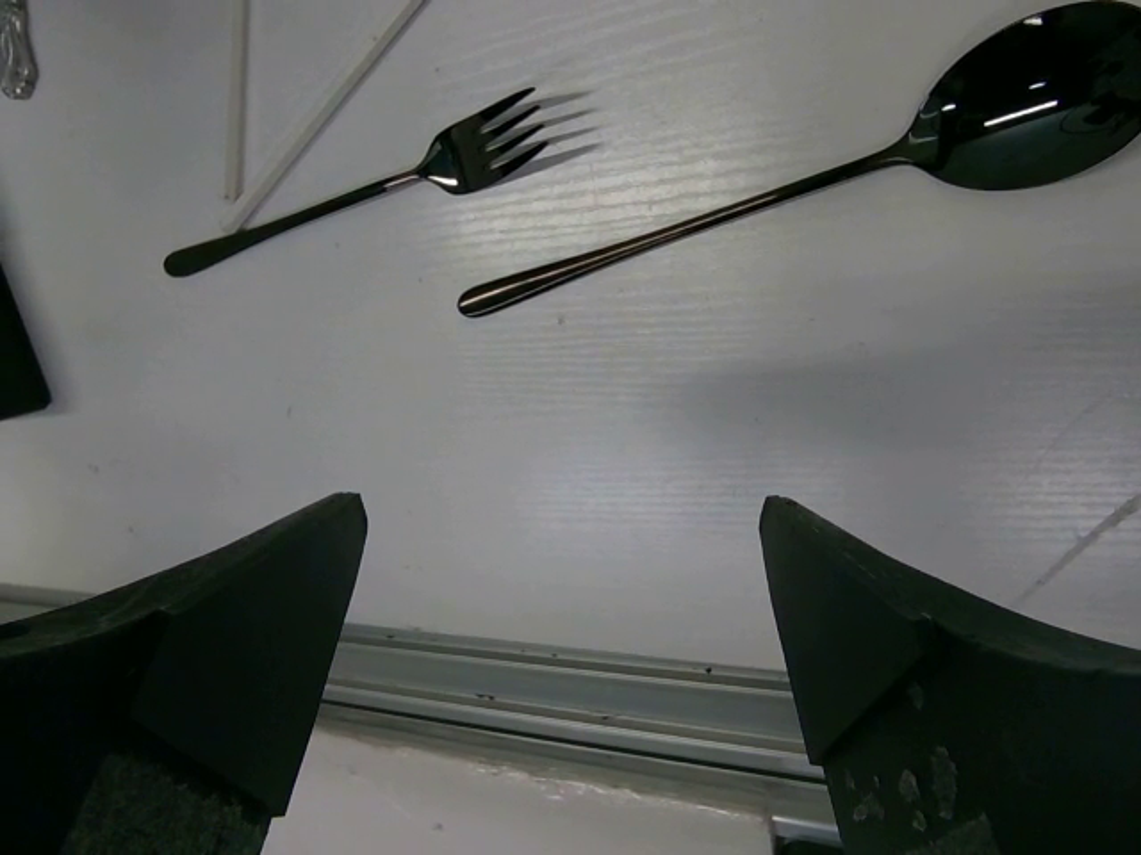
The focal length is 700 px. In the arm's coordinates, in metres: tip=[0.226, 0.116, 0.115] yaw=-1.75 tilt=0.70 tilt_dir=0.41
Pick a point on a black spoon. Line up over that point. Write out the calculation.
Black spoon: pixel (1040, 102)
Spot straight below the gripper: (698, 397)
Gap right in the image ≈ 0.084 m
Gap up in the image ≈ 0.086 m
Image right, in the arm's axes = (cos(yaw), sin(yaw)) = (cos(-1.75), sin(-1.75)) = (-0.178, -0.984)
Image up, in the arm's axes = (-sin(yaw), cos(yaw)) = (0.984, -0.178)
Move = gap right · image right + gap up · image up = 0.084 · (-0.178, -0.984) + 0.086 · (0.984, -0.178) = (0.070, -0.098) m
Target = tip + move = (0.226, 0.116) + (0.070, -0.098) = (0.296, 0.018) m
Distance to move = √(0.070² + (-0.098)²) = 0.120 m
Lined up before the move (within 0.02 m)? 0.120 ≥ 0.02, so no
